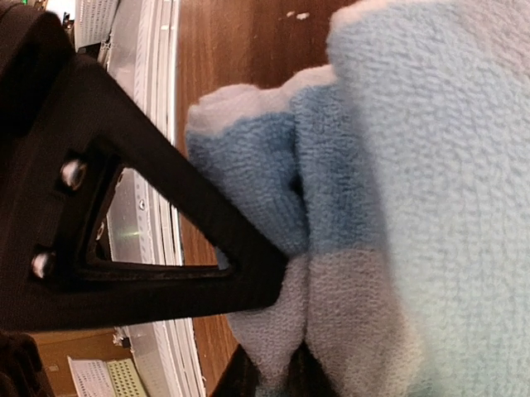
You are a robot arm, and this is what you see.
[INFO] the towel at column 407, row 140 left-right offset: 0.026 meters right.
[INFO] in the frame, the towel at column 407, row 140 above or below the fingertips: Above.
